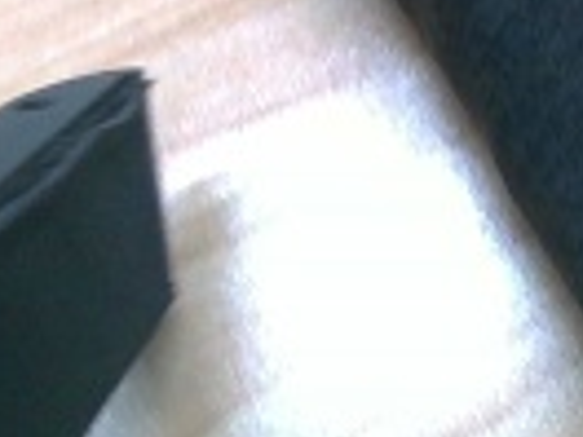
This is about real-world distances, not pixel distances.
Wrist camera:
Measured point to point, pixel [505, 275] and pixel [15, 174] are 5.0 centimetres apart.
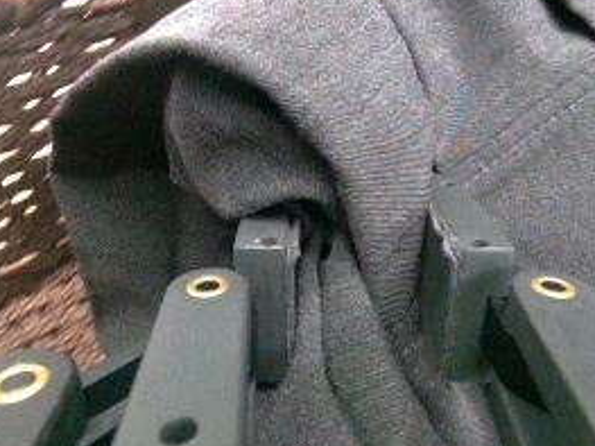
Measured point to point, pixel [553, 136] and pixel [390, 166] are 4.9 centimetres apart.
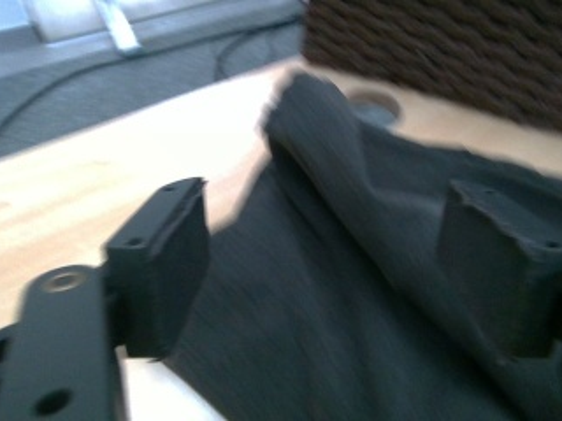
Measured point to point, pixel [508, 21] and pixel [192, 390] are 29.4 centimetres apart.
